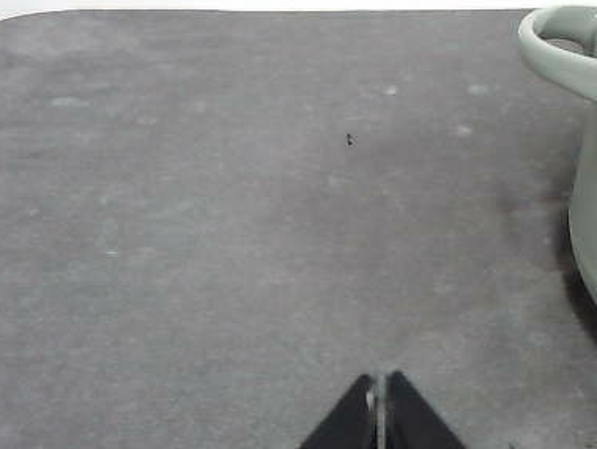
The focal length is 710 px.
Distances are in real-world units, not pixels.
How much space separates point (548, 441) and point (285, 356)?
0.113m

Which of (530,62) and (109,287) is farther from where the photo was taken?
(109,287)

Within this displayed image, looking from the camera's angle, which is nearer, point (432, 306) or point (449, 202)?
point (432, 306)

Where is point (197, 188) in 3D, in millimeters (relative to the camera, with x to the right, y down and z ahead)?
(-59, -22, 435)

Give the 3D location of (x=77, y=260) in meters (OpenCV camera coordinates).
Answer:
(-0.110, 0.018, 0.379)

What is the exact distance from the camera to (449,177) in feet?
1.400

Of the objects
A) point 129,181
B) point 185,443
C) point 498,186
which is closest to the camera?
point 185,443

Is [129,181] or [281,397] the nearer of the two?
[281,397]

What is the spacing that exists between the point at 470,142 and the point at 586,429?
0.245 metres

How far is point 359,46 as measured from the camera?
0.633 m

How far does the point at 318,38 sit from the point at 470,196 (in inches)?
11.92

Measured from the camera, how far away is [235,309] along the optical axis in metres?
0.337

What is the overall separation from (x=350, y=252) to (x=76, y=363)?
136 mm

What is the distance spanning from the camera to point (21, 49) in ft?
2.191

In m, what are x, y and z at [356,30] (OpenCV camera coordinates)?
(0.055, -0.183, 0.673)

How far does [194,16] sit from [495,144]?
387 millimetres

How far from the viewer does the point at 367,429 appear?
0.340 ft

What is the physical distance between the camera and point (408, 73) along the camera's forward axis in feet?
1.885

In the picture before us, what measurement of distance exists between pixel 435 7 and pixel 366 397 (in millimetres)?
664

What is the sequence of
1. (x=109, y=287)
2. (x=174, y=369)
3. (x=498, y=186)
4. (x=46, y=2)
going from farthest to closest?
(x=46, y=2) > (x=498, y=186) > (x=109, y=287) > (x=174, y=369)

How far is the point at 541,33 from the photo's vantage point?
0.278 meters

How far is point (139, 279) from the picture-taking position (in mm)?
362

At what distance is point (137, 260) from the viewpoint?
1.231 ft
